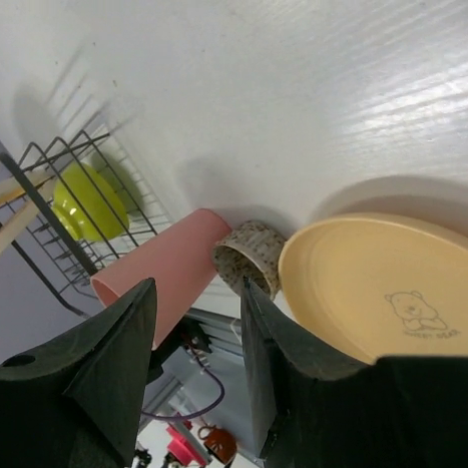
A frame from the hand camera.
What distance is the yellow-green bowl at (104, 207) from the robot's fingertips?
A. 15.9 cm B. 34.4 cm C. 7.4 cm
B
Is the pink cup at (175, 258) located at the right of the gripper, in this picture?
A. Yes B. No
B
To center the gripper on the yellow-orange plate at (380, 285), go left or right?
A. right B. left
A
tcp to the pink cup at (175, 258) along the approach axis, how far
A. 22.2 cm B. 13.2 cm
B
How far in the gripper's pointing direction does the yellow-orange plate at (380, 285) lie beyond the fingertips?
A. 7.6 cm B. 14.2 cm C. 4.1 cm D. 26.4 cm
A
